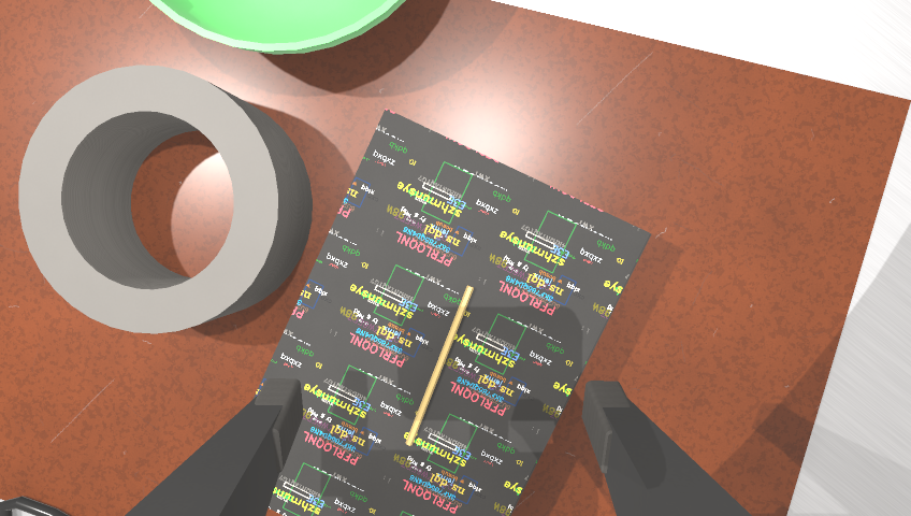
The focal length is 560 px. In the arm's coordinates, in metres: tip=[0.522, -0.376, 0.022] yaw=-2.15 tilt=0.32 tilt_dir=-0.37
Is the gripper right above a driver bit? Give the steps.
Driver bit: at (439, 364)
Going straight down, the gripper lands at: (459, 332)
Error right in the image ≈ -0.008 m
Error up in the image ≈ -0.015 m
Image right, in the arm's axes = (cos(yaw), sin(yaw)) = (cos(-2.15), sin(-2.15)) = (-0.547, -0.837)
Image up, in the arm's axes = (-sin(yaw), cos(yaw)) = (0.837, -0.547)
Move = error right × image right + error up × image up = -0.008 × (-0.547, -0.837) + (-0.015) × (0.837, -0.547) = (-0.008, 0.015) m
Target = tip + move = (0.522, -0.376) + (-0.008, 0.015) = (0.514, -0.361) m
Distance to move = √((-0.008)² + 0.015²) = 0.017 m
Lined up (within 0.02 m)? 0.017 < 0.02, so yes
